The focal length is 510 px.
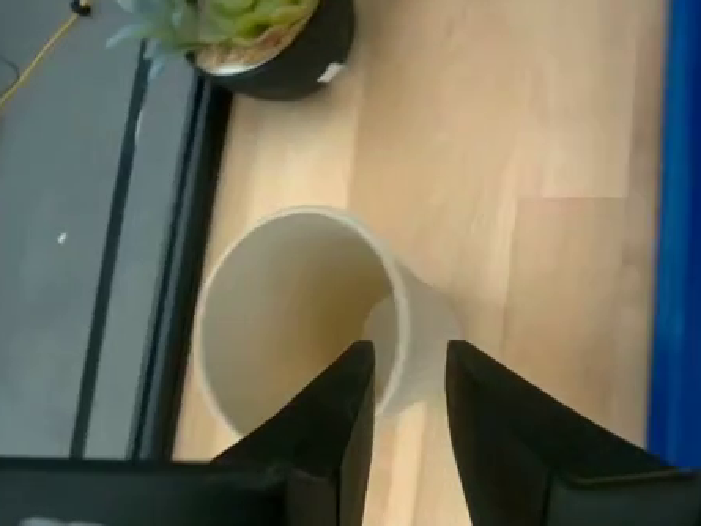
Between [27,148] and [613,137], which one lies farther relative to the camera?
[27,148]

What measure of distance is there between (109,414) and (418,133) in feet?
4.349

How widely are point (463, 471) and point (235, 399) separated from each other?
0.098m

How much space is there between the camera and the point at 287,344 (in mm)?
198

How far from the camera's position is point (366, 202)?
0.273m

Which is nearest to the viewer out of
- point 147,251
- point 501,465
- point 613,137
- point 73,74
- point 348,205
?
point 501,465

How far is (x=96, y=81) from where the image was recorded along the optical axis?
1626 millimetres

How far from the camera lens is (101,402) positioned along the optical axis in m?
1.344

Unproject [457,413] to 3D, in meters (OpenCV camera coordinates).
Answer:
(0.020, 0.028, 0.092)

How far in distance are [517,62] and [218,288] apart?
18.0cm

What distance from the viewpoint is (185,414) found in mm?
306

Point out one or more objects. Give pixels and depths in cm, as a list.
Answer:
- tan cup [303, 328]: 20.7 cm

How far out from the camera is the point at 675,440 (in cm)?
17.2

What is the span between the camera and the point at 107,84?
5.225 feet

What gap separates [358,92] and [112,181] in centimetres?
139.8

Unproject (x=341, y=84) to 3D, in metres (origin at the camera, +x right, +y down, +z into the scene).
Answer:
(-0.005, -0.102, 0.295)

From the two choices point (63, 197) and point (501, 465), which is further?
point (63, 197)

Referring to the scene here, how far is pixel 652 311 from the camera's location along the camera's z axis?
0.654 feet
